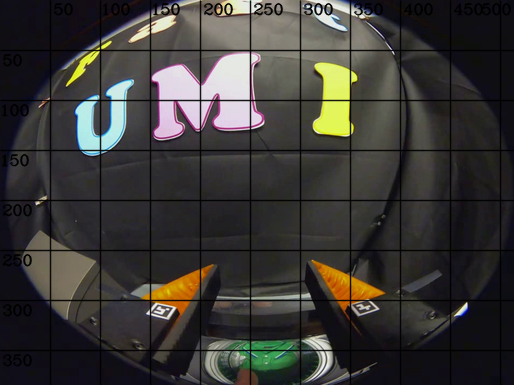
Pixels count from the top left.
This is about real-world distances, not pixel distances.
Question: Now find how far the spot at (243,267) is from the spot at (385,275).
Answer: 71.2cm.

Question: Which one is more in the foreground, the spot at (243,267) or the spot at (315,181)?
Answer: The spot at (315,181).

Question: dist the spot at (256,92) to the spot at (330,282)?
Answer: 54.2cm.

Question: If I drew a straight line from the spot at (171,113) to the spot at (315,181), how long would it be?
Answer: 54.2cm.

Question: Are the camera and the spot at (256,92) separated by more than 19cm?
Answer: Yes.

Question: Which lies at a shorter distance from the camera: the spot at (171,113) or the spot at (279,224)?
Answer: The spot at (171,113).

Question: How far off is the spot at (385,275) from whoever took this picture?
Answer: 59.7cm.

